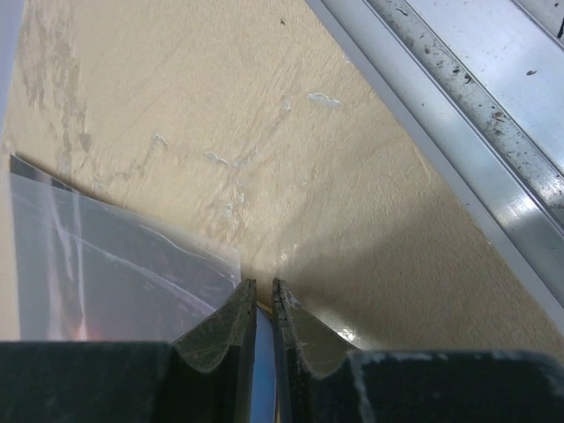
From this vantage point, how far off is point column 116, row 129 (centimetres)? It's roughly 23.9 centimetres from the lens.
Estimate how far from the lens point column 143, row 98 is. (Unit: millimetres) Approximately 215 millimetres.
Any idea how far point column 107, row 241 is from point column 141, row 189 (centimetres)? Somewhere around 5.8 centimetres.
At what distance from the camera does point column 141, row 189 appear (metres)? 0.227 metres.
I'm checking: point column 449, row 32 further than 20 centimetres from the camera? No.
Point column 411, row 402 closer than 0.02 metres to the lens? No.
